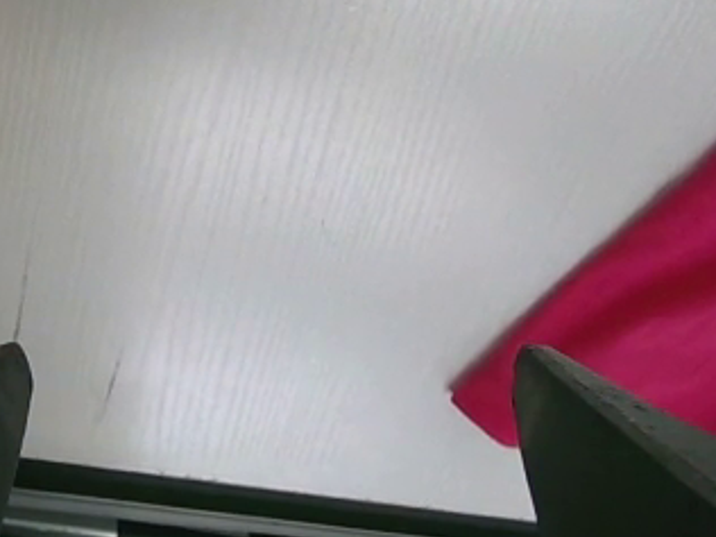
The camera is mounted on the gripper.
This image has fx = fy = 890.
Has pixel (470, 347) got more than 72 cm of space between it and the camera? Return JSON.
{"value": false}
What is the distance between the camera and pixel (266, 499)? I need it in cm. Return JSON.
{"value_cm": 40.2}
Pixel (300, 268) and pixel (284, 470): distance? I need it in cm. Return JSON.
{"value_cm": 10.5}
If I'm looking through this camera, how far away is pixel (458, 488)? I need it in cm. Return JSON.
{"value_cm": 41.8}
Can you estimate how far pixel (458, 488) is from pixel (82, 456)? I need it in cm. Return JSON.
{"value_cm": 17.2}
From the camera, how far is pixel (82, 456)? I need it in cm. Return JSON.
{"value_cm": 36.7}
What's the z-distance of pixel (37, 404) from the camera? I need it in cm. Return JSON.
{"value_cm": 34.8}
